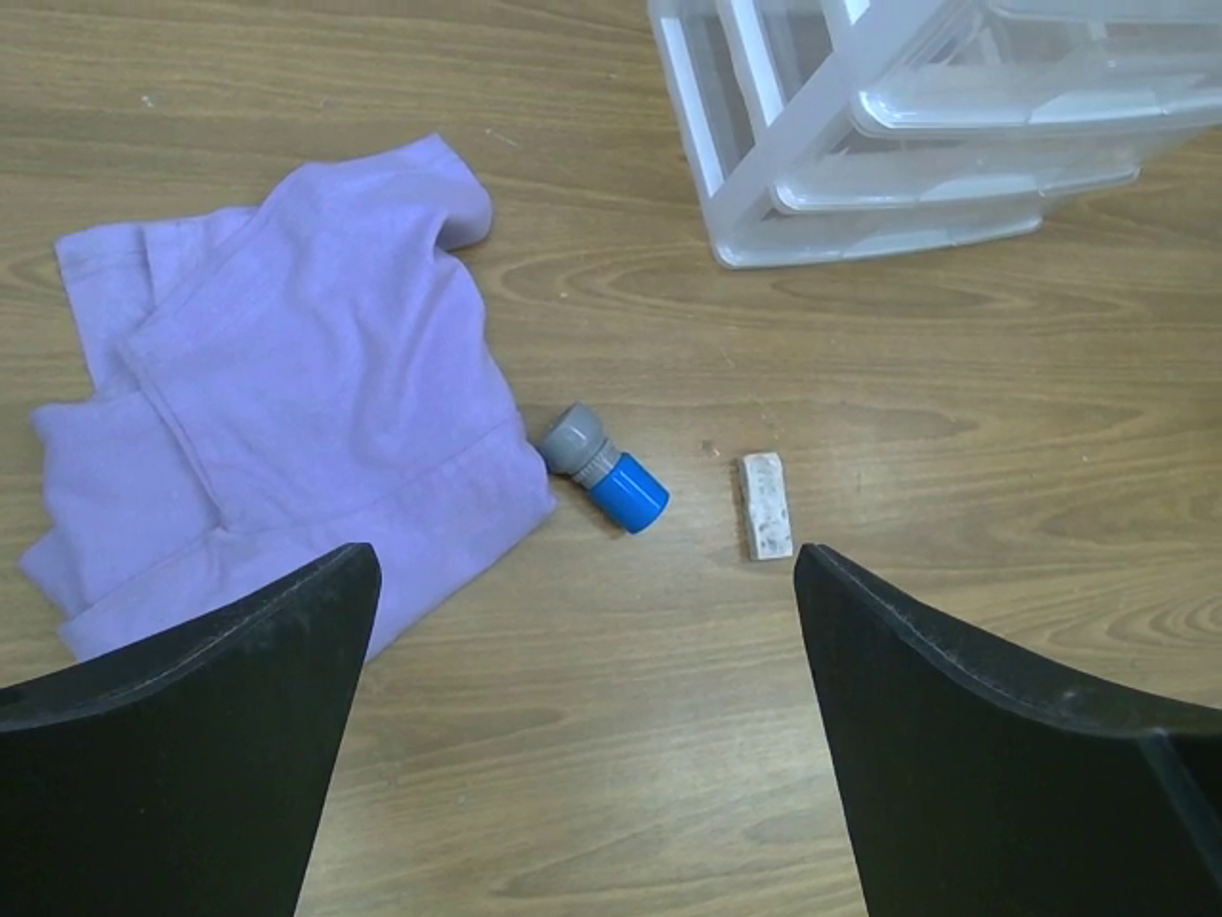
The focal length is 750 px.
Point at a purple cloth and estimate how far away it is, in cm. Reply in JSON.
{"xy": [302, 396], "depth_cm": 30.9}
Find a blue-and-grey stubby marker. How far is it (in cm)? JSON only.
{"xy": [575, 449], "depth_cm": 34.1}
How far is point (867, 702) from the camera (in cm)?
11.0
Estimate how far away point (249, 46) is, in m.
0.358
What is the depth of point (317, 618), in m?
0.122
